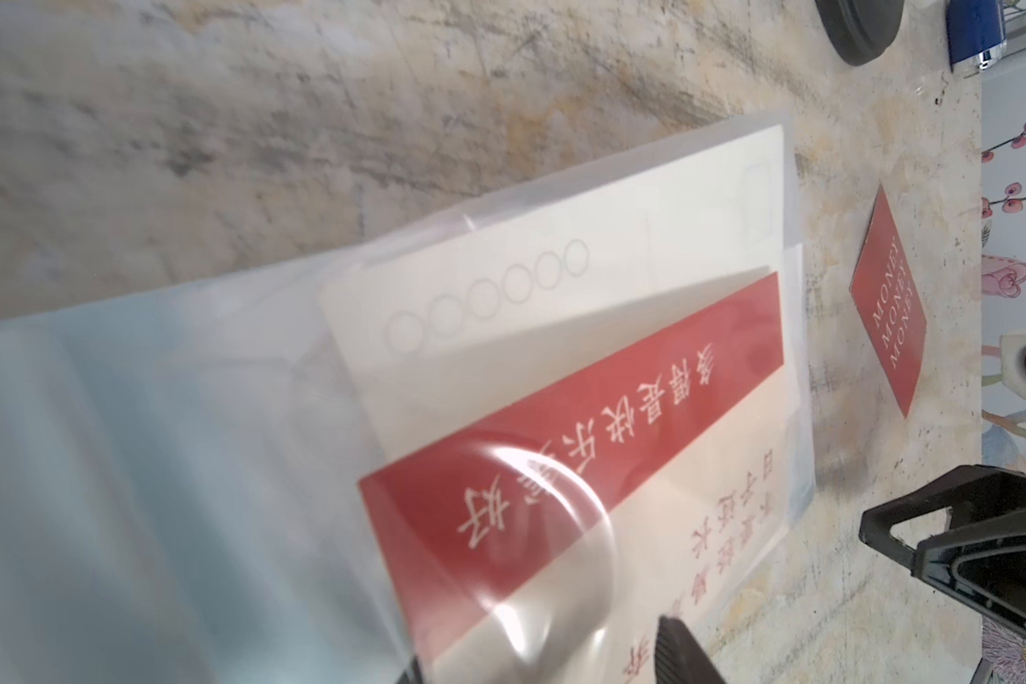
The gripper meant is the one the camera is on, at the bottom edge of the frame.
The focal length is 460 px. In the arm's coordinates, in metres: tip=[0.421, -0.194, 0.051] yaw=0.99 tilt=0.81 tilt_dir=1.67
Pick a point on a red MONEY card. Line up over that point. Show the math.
Red MONEY card: at (882, 289)
Spot straight below the gripper: (471, 585)
Offset right in the image ≈ 0.315 m
Offset up in the image ≈ 0.116 m
Image right, in the arm's axes = (cos(yaw), sin(yaw)) = (cos(0.99), sin(0.99)) = (0.549, 0.836)
Image up, in the arm's axes = (-sin(yaw), cos(yaw)) = (-0.836, 0.549)
Move = offset right · image right + offset up · image up = 0.315 · (0.549, 0.836) + 0.116 · (-0.836, 0.549) = (0.076, 0.327) m
New position = tip + move = (0.421, -0.194) + (0.076, 0.327) = (0.497, 0.133) m
Length of the move = √(0.076² + 0.327²) = 0.336 m
Lined up already (within 0.02 m)? 0.336 ≥ 0.02, so no
